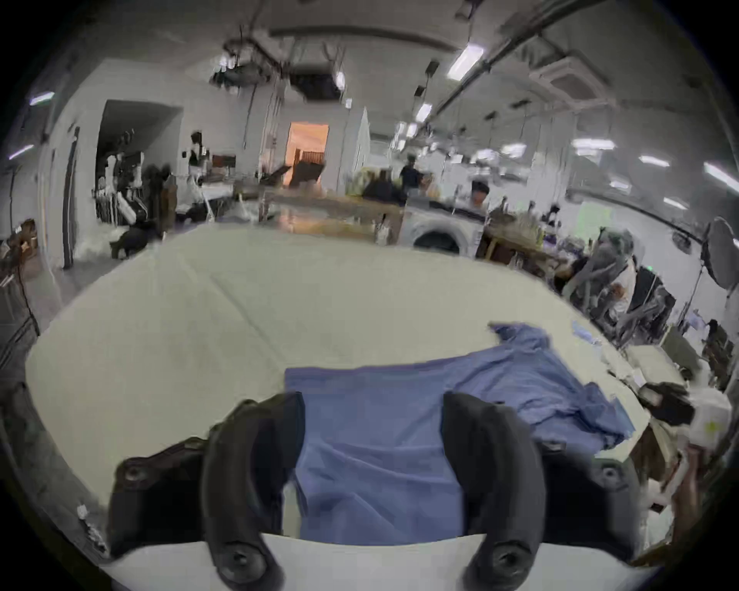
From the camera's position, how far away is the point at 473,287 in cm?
69.5

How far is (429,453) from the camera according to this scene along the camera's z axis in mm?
213

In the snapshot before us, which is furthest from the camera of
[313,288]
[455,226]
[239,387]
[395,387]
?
[455,226]

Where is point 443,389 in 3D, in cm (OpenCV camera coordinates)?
(11.3, 14.2, 30.3)

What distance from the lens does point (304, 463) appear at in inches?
7.29

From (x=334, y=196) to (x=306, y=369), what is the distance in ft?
3.330

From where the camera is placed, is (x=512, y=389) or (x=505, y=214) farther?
(x=505, y=214)

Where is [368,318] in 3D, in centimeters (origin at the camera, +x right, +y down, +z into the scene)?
(-0.2, 4.3, 43.5)

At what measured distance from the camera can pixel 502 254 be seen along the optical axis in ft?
6.077

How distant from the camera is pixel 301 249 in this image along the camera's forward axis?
688 millimetres

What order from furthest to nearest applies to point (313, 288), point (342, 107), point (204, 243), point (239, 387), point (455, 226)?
1. point (342, 107)
2. point (455, 226)
3. point (204, 243)
4. point (313, 288)
5. point (239, 387)

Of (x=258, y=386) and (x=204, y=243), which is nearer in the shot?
(x=258, y=386)

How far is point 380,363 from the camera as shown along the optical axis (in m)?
0.335

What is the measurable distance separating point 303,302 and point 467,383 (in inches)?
13.59

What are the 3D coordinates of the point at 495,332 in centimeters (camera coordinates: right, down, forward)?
(30.7, 8.8, 47.3)

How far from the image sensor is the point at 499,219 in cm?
135.6

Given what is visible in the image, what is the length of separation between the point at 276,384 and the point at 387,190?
119.5 cm

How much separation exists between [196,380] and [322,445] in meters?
0.194

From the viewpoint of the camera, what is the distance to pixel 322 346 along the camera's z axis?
34.3 centimetres

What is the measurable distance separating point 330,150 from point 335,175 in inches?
29.45

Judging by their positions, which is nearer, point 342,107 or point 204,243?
point 204,243

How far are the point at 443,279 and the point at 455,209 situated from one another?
852mm

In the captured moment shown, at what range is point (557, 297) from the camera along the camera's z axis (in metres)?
0.835
